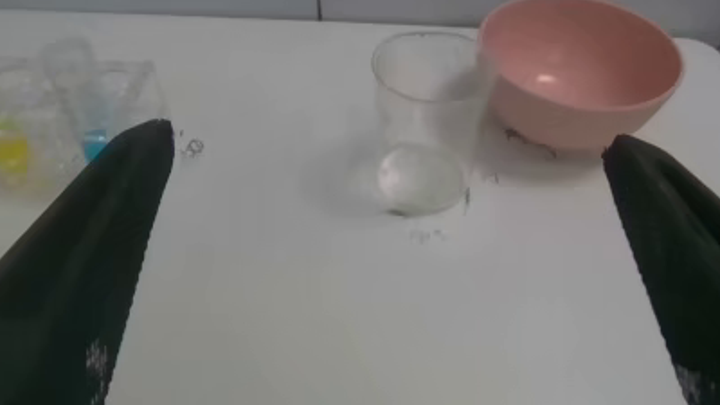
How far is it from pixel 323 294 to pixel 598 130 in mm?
222

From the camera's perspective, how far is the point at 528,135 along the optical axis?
446 mm

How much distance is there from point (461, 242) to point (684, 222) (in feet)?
1.030

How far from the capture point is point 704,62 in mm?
550

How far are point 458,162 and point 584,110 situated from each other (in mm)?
89

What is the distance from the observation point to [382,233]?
1.351 feet

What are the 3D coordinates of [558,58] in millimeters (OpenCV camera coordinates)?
(169, -123, 498)

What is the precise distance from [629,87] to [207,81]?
357 mm

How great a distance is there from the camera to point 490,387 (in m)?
0.343

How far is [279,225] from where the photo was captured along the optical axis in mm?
415

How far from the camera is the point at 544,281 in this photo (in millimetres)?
389

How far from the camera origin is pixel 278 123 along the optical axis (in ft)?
1.591

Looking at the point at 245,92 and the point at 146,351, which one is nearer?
the point at 146,351

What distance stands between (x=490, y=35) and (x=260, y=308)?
27.6 cm

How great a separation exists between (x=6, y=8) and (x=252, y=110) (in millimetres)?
329

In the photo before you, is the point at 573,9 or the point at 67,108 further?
the point at 573,9

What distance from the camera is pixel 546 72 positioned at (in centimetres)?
49.7

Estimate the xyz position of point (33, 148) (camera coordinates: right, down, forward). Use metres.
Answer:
(-0.249, -0.041, 0.432)

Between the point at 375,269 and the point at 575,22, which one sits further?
the point at 575,22

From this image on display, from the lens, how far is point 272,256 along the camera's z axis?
15.66 inches

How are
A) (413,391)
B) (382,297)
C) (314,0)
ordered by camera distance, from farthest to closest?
(314,0) → (382,297) → (413,391)

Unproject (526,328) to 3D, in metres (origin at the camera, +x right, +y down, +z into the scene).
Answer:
(0.102, 0.077, 0.367)

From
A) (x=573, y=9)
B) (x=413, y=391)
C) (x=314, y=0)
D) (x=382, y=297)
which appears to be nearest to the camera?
(x=413, y=391)
